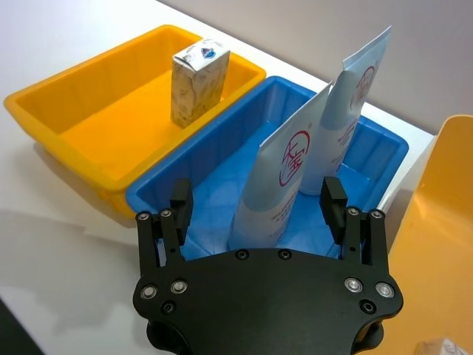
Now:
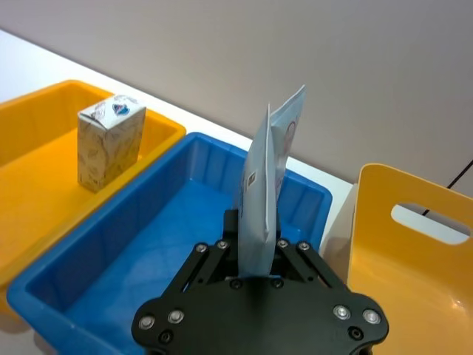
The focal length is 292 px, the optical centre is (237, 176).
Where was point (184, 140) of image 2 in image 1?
[263, 84]
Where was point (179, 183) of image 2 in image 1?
[257, 125]
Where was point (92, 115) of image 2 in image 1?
[184, 58]
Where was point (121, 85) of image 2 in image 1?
[210, 29]
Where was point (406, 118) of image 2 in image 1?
out of view
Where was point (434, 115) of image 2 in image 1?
out of view
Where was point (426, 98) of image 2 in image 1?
out of view
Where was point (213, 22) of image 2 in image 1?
out of view
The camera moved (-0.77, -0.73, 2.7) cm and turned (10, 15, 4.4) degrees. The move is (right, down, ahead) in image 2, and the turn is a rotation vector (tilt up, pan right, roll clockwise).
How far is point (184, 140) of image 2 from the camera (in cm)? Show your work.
Match in image 1: (263, 84)
Lens distortion: small
Corrected for the turn = (263, 84) rotated by (-10, -15, -4.4) degrees = (181, 138)
Parallax in x = 181 - 184 = -3 px, too small to triangulate
Estimated depth ≈ 33.7 cm
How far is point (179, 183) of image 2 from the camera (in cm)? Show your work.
Match in image 1: (257, 125)
Lens distortion: small
Corrected for the turn = (257, 125) rotated by (-10, -15, -4.4) degrees = (178, 178)
Parallax in y = 178 - 183 = -5 px, too small to triangulate
Estimated depth ≈ 35.1 cm
